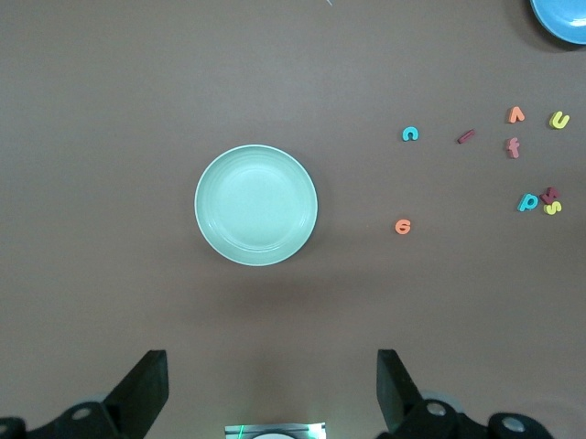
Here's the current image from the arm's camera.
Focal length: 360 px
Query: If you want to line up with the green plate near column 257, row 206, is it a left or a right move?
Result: Pretty sure it's left.
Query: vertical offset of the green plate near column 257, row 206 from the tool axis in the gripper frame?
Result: Shift 5 cm up.
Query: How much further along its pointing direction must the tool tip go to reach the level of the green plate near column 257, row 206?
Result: Roughly 43 cm ahead of the tips.
